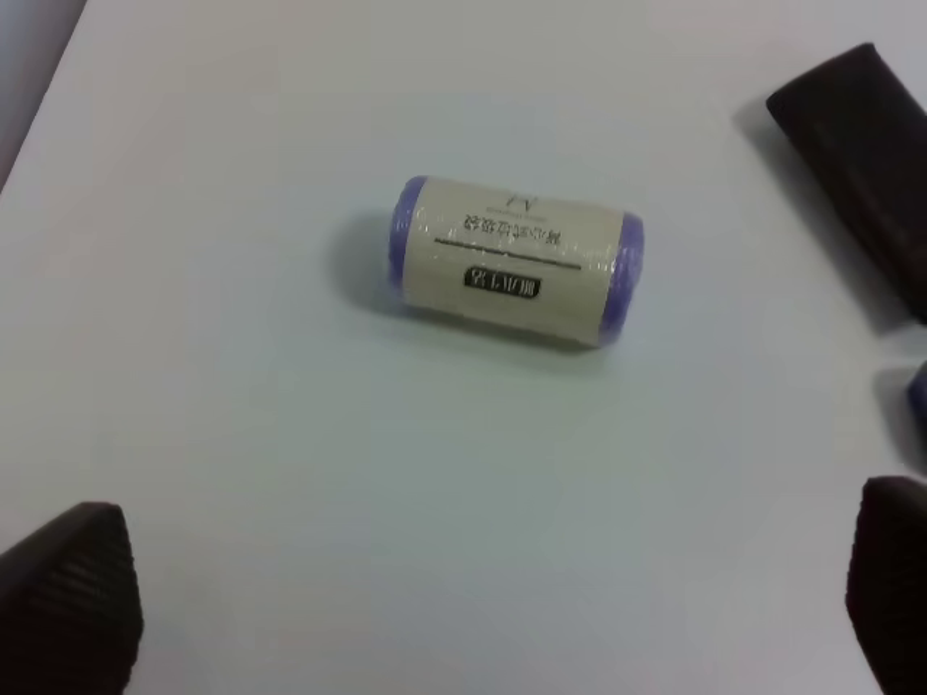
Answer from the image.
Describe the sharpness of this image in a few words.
Slightly soft and blurry
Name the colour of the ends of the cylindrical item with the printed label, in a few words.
Purple
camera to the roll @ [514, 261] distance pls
Its depth is about 40.0 cm.
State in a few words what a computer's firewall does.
Filters network traffic
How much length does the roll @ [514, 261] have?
Roughly 11.4 cm at its longest.
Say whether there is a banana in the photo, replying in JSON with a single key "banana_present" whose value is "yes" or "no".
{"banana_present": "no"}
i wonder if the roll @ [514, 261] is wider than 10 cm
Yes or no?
No
